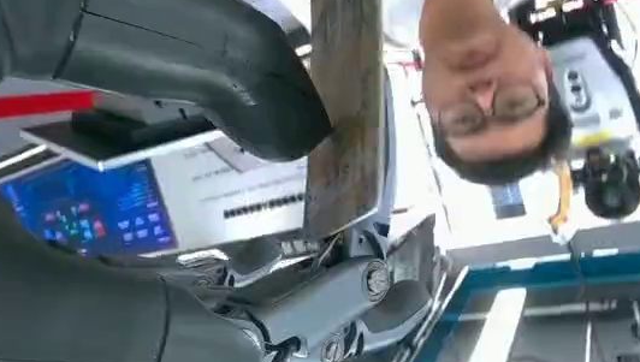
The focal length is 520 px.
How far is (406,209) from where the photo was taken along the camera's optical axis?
5.431 m

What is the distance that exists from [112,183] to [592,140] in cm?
600.8

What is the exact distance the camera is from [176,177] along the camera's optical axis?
6.352 m

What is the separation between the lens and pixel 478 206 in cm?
544.2

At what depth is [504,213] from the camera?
17.504 ft

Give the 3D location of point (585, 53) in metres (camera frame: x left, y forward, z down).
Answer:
(-0.820, 1.591, -0.395)

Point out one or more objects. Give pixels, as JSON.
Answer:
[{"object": "card", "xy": [345, 58]}]

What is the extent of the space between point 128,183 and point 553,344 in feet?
16.534

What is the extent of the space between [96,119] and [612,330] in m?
3.627

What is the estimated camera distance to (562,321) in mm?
3856

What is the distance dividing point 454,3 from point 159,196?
614.6 centimetres

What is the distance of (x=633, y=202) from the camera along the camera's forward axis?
1759 millimetres

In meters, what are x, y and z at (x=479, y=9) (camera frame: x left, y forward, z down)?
(-0.219, 0.708, -0.237)

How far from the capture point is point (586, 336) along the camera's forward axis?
3601 millimetres

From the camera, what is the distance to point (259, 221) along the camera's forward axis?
19.414 feet
